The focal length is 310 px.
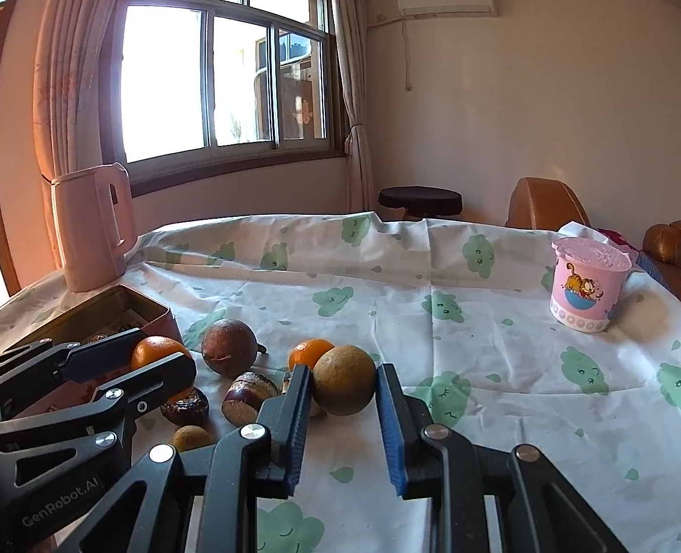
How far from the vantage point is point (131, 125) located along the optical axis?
3.352ft

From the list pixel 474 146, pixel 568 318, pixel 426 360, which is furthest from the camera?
pixel 474 146

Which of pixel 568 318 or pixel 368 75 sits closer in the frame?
pixel 568 318

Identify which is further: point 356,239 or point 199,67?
point 199,67

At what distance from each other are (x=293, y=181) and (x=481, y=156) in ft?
4.715

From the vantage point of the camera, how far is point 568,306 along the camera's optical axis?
0.266 meters

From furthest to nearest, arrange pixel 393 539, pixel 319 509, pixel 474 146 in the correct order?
pixel 474 146 > pixel 319 509 > pixel 393 539

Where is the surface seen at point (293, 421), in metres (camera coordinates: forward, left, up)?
(0.083, 0.014, -0.043)

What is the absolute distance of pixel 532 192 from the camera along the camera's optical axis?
1119 millimetres

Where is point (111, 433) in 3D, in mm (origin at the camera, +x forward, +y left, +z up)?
(67, 72, -48)

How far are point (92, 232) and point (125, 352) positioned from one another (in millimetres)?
430

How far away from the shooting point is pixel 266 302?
0.351 m

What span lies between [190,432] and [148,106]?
4.981 ft

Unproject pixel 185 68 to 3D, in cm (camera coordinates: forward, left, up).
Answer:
(115.9, 79.2, 108.3)

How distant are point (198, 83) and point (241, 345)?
1.638m

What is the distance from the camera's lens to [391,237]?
40.7 centimetres

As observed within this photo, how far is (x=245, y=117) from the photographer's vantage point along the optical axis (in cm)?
160.0

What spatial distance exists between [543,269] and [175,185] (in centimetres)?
142.4

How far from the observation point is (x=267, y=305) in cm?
34.6

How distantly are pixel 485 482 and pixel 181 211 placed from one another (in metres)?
1.503

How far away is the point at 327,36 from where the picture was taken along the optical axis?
1869 millimetres

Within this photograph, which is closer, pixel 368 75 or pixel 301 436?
pixel 301 436

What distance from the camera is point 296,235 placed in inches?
17.64
